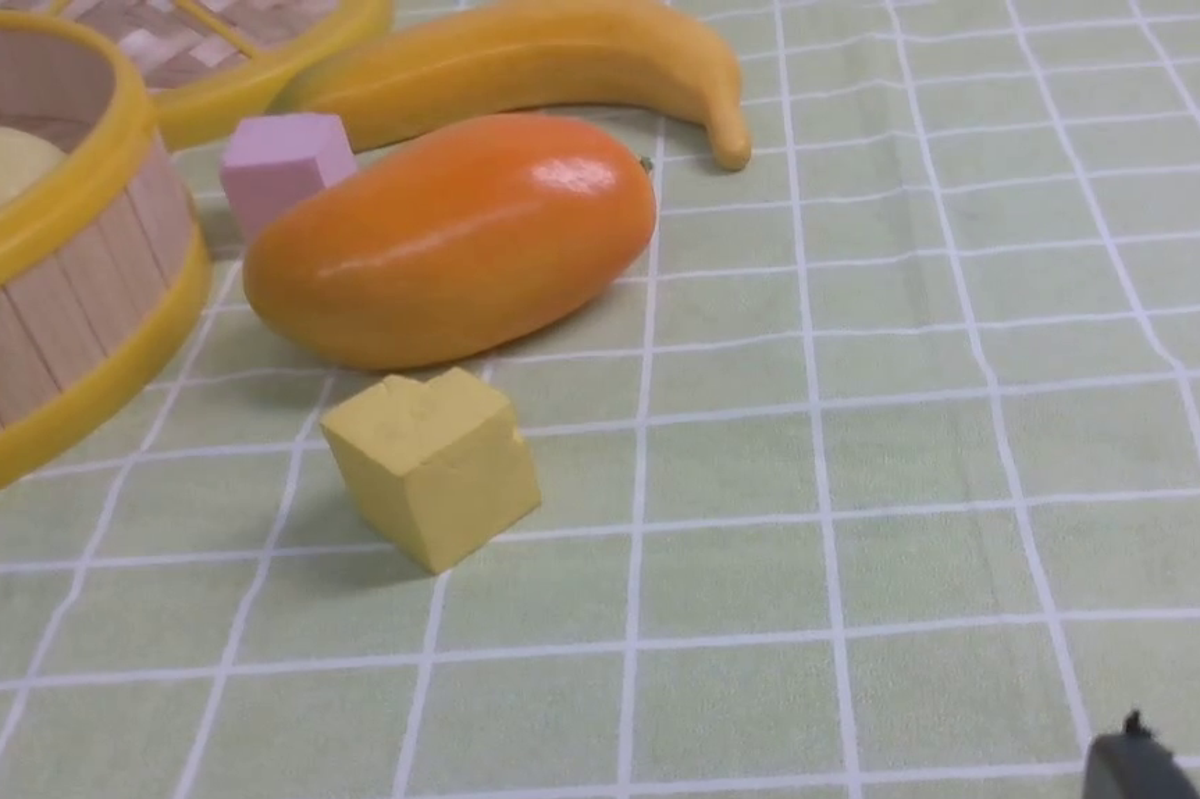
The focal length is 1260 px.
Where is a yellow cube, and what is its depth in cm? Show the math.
Position in the image: (428, 446)
Edges: (390, 377), (483, 543)
Size in the image = √((483 - 390)² + (543 - 377)²) = 190 px
Physical size ≈ 4.9 cm
Depth = focal length × physical size / size in the image = 1260 × 4.9 / 190 = 32.5 cm
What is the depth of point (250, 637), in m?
0.311
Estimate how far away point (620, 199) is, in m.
0.378
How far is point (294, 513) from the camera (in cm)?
34.3
